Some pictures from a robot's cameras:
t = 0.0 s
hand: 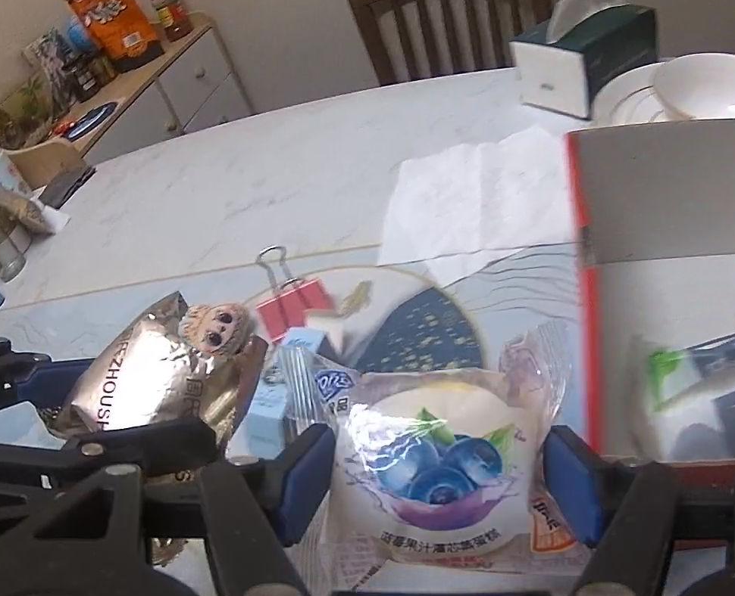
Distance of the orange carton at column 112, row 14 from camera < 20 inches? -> no
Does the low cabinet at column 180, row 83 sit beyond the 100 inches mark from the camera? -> no
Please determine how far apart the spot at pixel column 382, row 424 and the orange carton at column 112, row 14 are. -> approx. 51.4 inches
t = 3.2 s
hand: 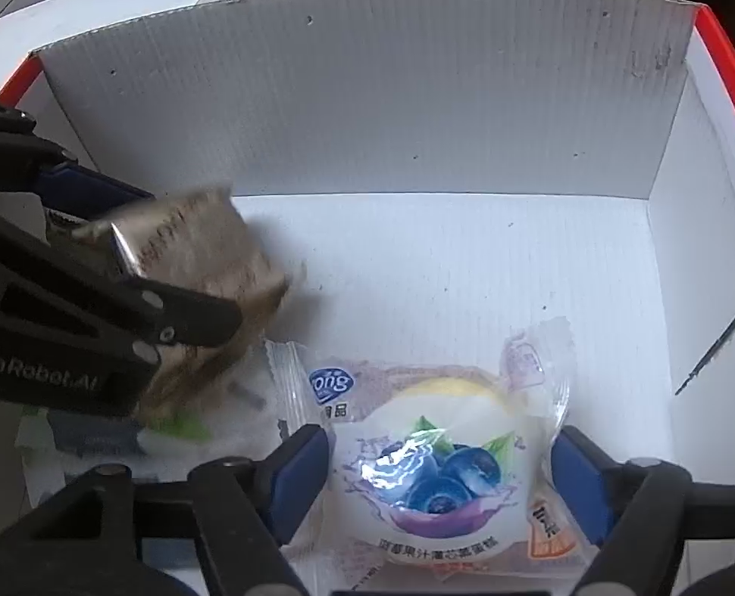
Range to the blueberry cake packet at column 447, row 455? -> approx. 5.0 inches
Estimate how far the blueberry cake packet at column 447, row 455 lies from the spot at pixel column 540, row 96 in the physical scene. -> approx. 5.8 inches
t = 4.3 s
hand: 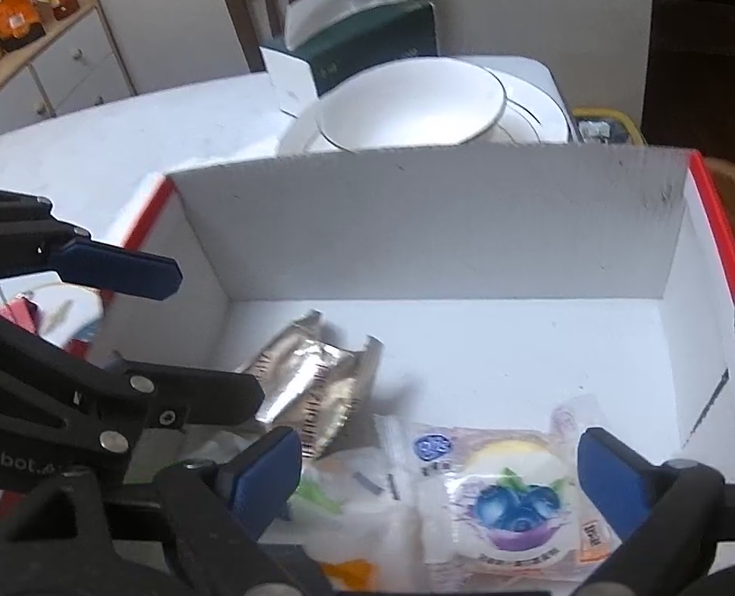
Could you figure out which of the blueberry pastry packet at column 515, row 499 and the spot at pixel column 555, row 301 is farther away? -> the spot at pixel column 555, row 301
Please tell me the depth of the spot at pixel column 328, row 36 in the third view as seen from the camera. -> approx. 18.2 inches
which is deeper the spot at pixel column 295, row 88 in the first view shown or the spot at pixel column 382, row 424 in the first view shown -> the spot at pixel column 295, row 88 in the first view shown
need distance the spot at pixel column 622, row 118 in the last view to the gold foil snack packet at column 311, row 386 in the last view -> approx. 47.8 inches
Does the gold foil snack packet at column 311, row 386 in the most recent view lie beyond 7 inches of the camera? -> yes
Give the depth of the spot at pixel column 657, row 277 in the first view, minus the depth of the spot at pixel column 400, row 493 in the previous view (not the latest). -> 8.5 inches
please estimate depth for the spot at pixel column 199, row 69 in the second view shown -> approx. 8.5 inches
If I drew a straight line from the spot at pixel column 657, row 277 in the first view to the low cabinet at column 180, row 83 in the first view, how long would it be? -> approx. 44.2 inches
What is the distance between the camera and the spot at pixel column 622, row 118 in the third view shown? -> approx. 47.1 inches
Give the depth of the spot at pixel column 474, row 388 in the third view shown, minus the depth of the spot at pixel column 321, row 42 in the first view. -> -39.0 inches
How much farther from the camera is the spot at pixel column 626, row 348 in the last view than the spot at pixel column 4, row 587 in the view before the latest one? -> 9.4 inches
